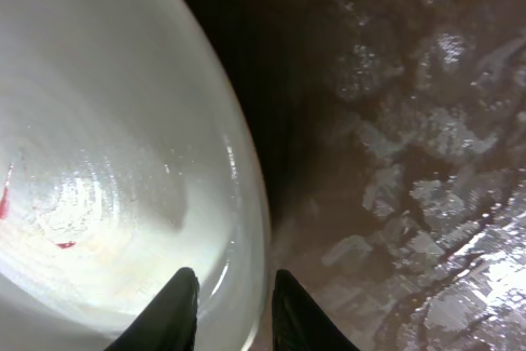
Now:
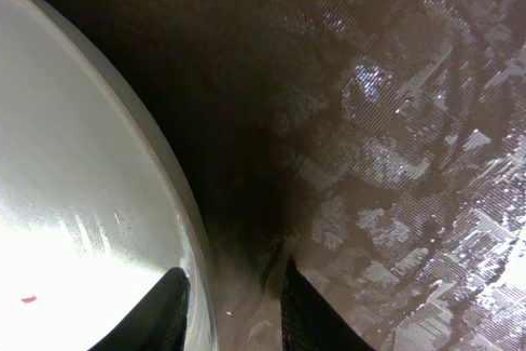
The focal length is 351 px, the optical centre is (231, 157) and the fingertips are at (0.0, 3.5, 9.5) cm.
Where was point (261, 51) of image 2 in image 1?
[341, 12]
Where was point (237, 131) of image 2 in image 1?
[303, 92]
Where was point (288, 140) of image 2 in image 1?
[355, 106]
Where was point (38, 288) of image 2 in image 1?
[76, 236]
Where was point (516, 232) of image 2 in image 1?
out of view
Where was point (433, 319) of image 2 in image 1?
[471, 292]
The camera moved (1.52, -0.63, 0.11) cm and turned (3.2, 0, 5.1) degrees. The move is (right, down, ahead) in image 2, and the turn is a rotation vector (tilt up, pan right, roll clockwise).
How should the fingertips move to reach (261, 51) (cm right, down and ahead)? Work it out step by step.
Match in image 1: (341, 12)
Lens distortion: small
Corrected for the turn = (341, 12) rotated by (-3.2, 0, -5.1) degrees = (326, 26)
Parallax in x = 326 - 261 = 65 px
Pixels from centre = 326 - 231 = 95 px
Depth = (focal length * move right - pixels from centre * move ahead) / parallax = (351 * 1.52 - 95 * 0.11) / 65 = (533.52 - 10.45) / 65 = 523.07 / 65 = 8.0 cm
Right of the camera = (x - centre x) * depth / focal length = (261 - 231) * 8.0 / 351 = 0.7 cm
Down from the camera = (y - centre y) * depth / focal length = (51 - 157) * 8.0 / 351 = -2.4 cm
Offset = (right, down, depth) - fingertips = (0.7, -2.4, 8.0) - (0.0, 3.5, 9.5) = (0.7, -5.9, -1.5) cm
Between the fingers? no
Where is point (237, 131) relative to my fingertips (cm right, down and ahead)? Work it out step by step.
Match in image 1: (303, 92)
Lens distortion: small
Corrected for the turn = (303, 92) rotated by (-3.2, 0, -5.1) degrees = (297, 106)
Parallax in x = 297 - 237 = 60 px
Pixels from centre = 297 - 231 = 66 px
Depth = (focal length * move right - pixels from centre * move ahead) / parallax = (351 * 1.52 - 66 * 0.11) / 60 = (533.52 - 7.26) / 60 = 526.26 / 60 = 8.8 cm
Right of the camera = (x - centre x) * depth / focal length = (237 - 231) * 8.8 / 351 = 0.2 cm
Down from the camera = (y - centre y) * depth / focal length = (131 - 157) * 8.8 / 351 = -0.7 cm
Offset = (right, down, depth) - fingertips = (0.2, -0.7, 8.8) - (0.0, 3.5, 9.5) = (0.2, -4.2, -0.7) cm
Between the fingers? no
